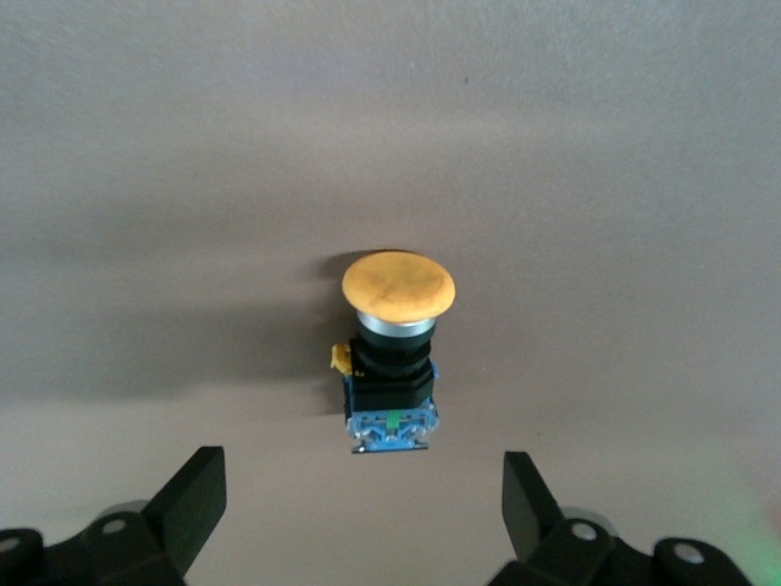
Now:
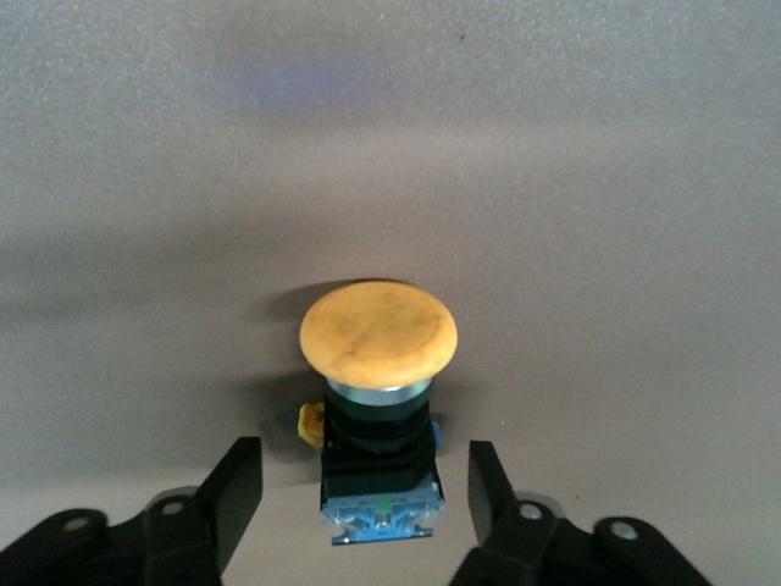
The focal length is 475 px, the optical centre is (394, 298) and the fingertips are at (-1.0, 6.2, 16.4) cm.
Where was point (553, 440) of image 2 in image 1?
[521, 384]
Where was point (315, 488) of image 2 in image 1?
[334, 416]
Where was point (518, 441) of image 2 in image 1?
[493, 384]
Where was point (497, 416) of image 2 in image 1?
[478, 363]
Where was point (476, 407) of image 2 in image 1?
[462, 354]
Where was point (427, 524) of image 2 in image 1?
[424, 439]
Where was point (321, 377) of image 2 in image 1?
[356, 317]
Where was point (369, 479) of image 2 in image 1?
[385, 397]
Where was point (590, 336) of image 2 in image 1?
[565, 300]
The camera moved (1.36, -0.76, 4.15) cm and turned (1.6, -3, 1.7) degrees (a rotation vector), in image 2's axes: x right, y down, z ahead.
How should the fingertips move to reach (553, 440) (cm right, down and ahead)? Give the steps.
Match in image 1: (521, 384)
Lens distortion: small
With the camera's turn undone = (521, 384) rotated by (-1.6, 3, -1.7) degrees = (552, 395)
Parallax in y = 395 - 440 = -45 px
Pixels from centre = 395 - 298 = 97 px
Depth = (focal length × move down - pixels from centre × move ahead) / parallax = (475 × (-0.76) - 97 × 4.15) / (-45) = (-361 - 402.55) / (-45) = -763.55 / (-45) = 17.0 cm
Right of the camera = (x - centre x) × depth / focal length = (553 - 394) × 17.0 / 475 = 5.7 cm
Down from the camera = (y - centre y) × depth / focal length = (440 - 298) × 17.0 / 475 = 5.1 cm
Offset = (right, down, depth) - fingertips = (5.7, 5.1, 17.0) - (-1.0, 6.2, 16.4) = (6.7, -1.1, 0.6) cm
If I closed now, would that point be between the fingertips? no
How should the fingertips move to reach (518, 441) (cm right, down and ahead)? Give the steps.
Match in image 1: (493, 384)
Lens distortion: small
With the camera's turn undone = (493, 384) rotated by (-1.6, 3, -1.7) degrees = (523, 396)
Parallax in y = 396 - 441 = -45 px
Pixels from centre = 396 - 298 = 98 px
Depth = (focal length × move down - pixels from centre × move ahead) / parallax = (475 × (-0.76) - 98 × 4.15) / (-45) = (-361 - 406.7) / (-45) = -767.7 / (-45) = 17.1 cm
Right of the camera = (x - centre x) × depth / focal length = (518 - 394) × 17.1 / 475 = 4.5 cm
Down from the camera = (y - centre y) × depth / focal length = (441 - 298) × 17.1 / 475 = 5.1 cm
Offset = (right, down, depth) - fingertips = (4.5, 5.1, 17.1) - (-1.0, 6.2, 16.4) = (5.5, -1.1, 0.7) cm
If I closed now, would that point be between the fingertips? no
